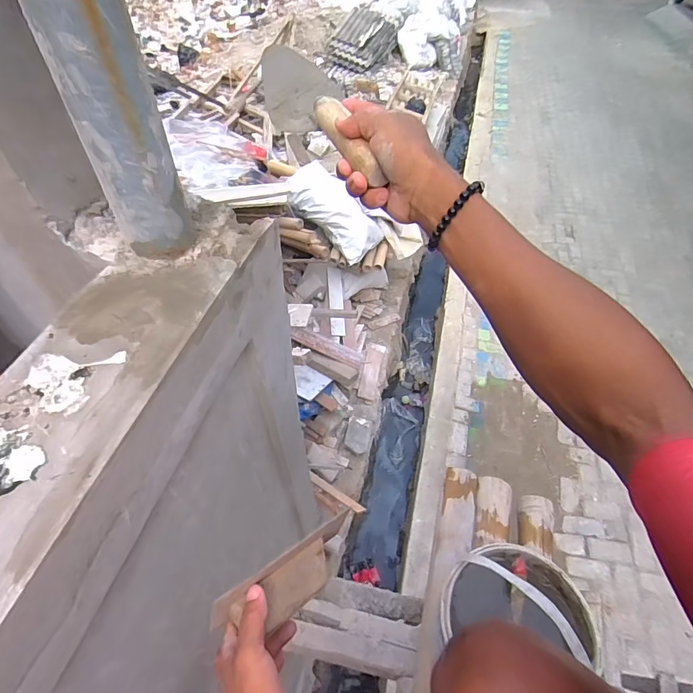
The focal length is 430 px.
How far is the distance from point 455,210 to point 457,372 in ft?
7.297

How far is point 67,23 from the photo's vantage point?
0.305 meters

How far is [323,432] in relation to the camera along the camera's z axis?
2146mm

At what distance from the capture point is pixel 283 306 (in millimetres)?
613

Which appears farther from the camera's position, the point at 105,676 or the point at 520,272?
the point at 105,676

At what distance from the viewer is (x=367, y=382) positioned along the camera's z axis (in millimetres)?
2378

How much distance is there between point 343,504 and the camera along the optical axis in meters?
1.432

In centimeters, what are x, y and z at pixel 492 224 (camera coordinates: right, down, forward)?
(11.4, -9.5, 33.2)

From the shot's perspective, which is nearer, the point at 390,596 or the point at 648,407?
the point at 648,407

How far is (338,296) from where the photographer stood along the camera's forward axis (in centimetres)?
242.7

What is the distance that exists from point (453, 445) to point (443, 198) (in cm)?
208.6

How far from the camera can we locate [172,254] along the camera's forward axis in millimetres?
459

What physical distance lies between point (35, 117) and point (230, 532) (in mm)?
543

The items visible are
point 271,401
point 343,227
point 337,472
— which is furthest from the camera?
point 343,227

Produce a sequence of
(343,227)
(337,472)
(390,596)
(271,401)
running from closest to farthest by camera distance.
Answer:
(271,401) < (390,596) < (337,472) < (343,227)

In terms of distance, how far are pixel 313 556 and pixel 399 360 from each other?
237.4 cm

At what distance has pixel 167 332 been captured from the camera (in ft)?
1.284

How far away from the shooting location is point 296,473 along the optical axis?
88.4 centimetres

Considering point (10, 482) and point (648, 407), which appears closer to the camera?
point (648, 407)

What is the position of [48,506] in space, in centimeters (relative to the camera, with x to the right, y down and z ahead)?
(-20.3, 10.9, 29.1)

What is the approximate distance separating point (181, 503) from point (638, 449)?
428 millimetres

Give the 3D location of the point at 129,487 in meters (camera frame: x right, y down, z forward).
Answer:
(-0.176, 0.115, 0.347)

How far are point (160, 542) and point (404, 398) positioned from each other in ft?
7.729
